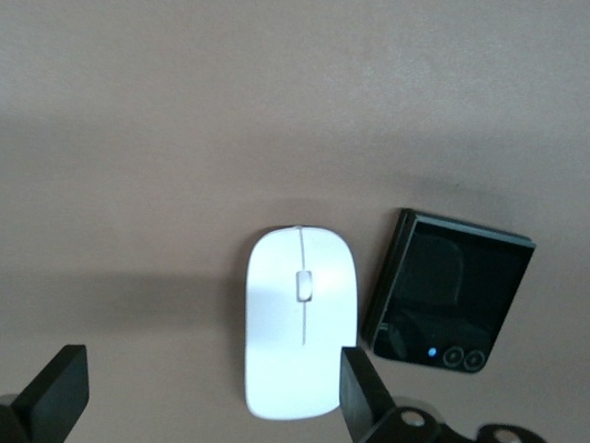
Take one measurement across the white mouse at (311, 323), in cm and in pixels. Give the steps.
True size ≈ 5.5 cm
Edge pixels: (247, 322), (356, 324)
Size in pixels = √((356 − 247)² + (324 − 322)²) = 109 px
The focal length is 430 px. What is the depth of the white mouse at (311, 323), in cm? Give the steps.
Distance = focal length × true size / size in pixels = 430 × 5.5 / 109 = 21.7 cm
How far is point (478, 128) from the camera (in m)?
0.225
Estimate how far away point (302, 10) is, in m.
0.202
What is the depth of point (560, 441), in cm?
27.5
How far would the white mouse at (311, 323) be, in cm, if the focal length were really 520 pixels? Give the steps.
Distance = focal length × true size / size in pixels = 520 × 5.5 / 109 = 26.2 cm
